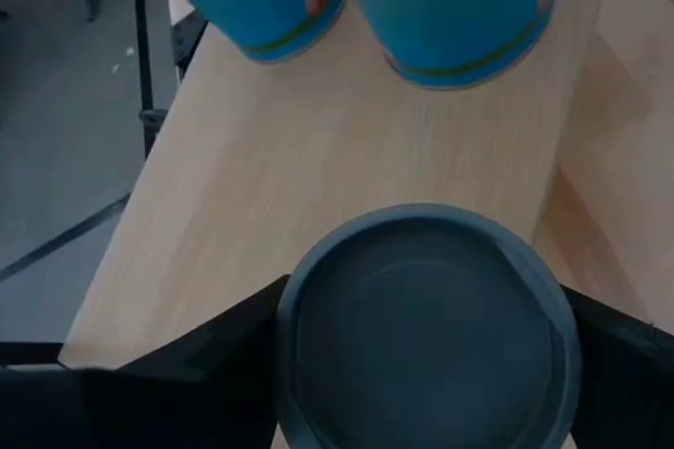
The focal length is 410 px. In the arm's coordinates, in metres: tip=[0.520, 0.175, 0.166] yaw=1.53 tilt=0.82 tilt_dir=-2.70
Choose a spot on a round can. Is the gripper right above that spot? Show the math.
Round can: pixel (424, 327)
Where the gripper would land: (424, 299)
Error right in the picture ≈ 0.008 m
Error up in the picture ≈ -0.011 m
Picture right, in the arm's axes = (cos(yaw), sin(yaw)) = (cos(1.53), sin(1.53)) = (0.041, 0.999)
Picture up, in the arm's axes = (-sin(yaw), cos(yaw)) = (-0.999, 0.041)
Move = error right * picture right + error up * picture up = 0.008 * (0.041, 0.999) + (-0.011) * (-0.999, 0.041) = (0.011, 0.008) m
Target = tip + move = (0.520, 0.175) + (0.011, 0.008) = (0.531, 0.183) m
Length of the move = sqrt(0.011^2 + 0.008^2) = 0.014 m
Lined up (within 0.02 m)? 0.014 < 0.02, so yes
